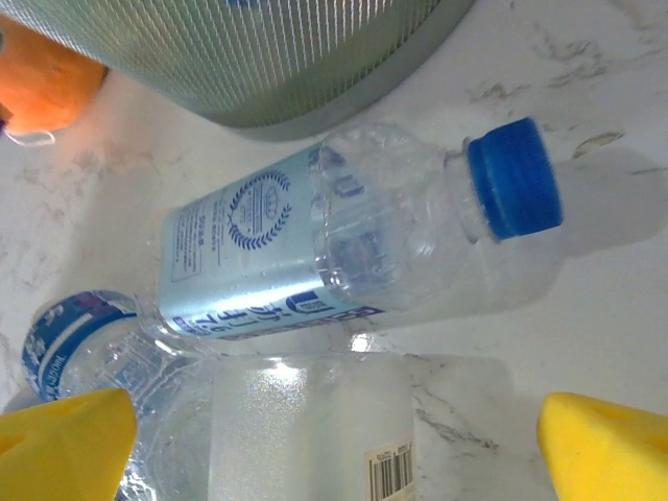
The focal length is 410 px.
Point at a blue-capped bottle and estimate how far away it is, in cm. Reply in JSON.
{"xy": [362, 224], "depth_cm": 12.2}
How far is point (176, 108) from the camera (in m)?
0.292
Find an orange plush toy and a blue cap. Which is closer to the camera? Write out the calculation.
Orange plush toy: pixel (49, 82), depth ≈ 31.8 cm
Blue cap: pixel (511, 167), depth ≈ 10.6 cm
Depths: 10.6 < 31.8
Answer: blue cap
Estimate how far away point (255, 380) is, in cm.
13.2
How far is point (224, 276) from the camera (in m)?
0.140
